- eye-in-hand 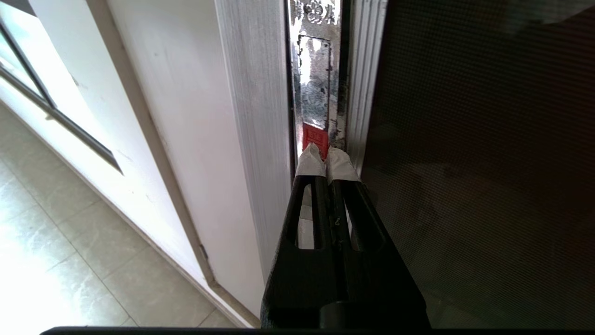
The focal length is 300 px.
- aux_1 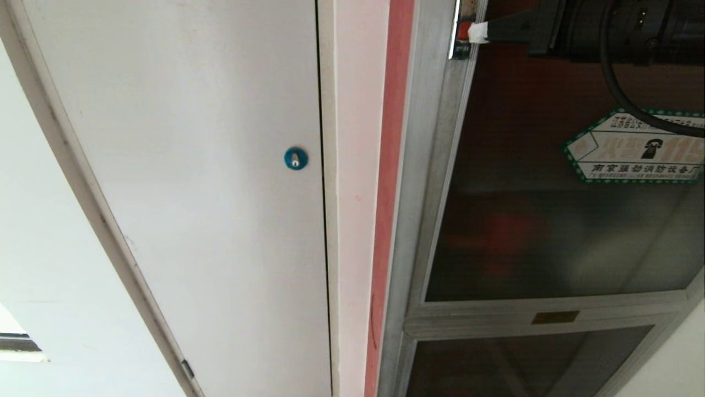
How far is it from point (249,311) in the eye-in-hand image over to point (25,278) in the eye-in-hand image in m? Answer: It comes to 1.10 metres.
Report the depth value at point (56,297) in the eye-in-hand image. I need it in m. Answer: Roughly 1.35 metres.
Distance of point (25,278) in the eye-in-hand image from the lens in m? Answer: It's about 1.38 metres away.
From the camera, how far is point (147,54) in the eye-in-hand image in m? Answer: The depth is 0.53 metres.
